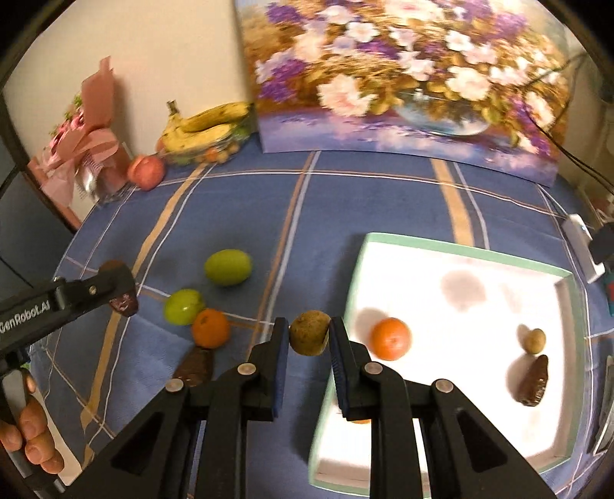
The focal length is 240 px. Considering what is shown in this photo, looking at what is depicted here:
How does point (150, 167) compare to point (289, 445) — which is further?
point (150, 167)

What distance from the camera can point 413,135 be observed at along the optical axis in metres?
0.303

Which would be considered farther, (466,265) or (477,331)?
(466,265)

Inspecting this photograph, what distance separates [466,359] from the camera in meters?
0.165

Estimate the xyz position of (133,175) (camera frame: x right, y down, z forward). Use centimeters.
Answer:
(-37.2, -18.9, 38.1)

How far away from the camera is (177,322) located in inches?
8.41

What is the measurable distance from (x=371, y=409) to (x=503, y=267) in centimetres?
23.8

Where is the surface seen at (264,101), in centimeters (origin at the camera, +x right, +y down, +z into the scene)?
(-6.8, -26.5, 31.6)

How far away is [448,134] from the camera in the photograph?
0.920ft

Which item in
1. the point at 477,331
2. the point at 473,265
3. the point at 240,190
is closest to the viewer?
the point at 477,331

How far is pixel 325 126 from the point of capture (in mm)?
330

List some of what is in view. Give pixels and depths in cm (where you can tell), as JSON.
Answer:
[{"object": "dark brown fruit", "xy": [532, 382]}, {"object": "white tray", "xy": [461, 253], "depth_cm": 20.3}, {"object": "small tan round fruit", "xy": [310, 333], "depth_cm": 11.8}]

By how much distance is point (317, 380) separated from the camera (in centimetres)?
18.4

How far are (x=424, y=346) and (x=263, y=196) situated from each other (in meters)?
0.271

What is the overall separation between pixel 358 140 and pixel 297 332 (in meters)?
0.330

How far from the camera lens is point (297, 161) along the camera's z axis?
1.163 ft

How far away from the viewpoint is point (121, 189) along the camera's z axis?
0.432 metres

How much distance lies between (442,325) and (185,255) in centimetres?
31.0
